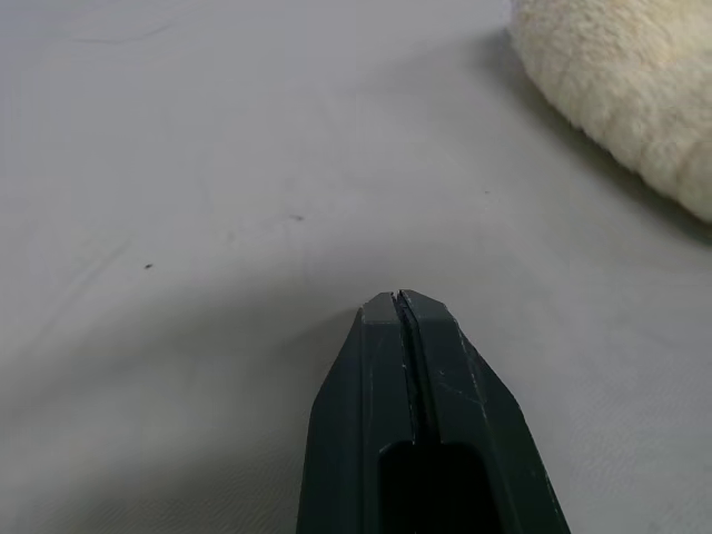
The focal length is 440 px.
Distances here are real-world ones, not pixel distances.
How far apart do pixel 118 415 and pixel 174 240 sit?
0.169ft

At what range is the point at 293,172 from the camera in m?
0.143

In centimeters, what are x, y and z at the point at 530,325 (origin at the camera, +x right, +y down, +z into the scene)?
(4.2, 1.4, 10.6)

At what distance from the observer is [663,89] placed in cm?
11.7

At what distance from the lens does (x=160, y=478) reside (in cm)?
8.5

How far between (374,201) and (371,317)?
0.203 feet

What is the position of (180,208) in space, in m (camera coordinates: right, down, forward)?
(-0.054, -0.019, 0.136)

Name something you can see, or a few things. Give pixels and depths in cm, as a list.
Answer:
- towel (634,101): 11.9 cm

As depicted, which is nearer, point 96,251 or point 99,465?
point 99,465

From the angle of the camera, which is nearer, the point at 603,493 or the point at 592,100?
the point at 603,493

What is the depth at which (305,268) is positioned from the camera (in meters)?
0.117

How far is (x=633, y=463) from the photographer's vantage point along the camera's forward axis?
0.087 m

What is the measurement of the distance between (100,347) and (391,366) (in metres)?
0.076

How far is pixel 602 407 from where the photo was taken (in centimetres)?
9.4

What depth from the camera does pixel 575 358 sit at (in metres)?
0.101

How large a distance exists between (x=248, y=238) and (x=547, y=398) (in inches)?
3.41

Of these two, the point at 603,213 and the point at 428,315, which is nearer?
the point at 428,315

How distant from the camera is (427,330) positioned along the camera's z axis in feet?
0.240
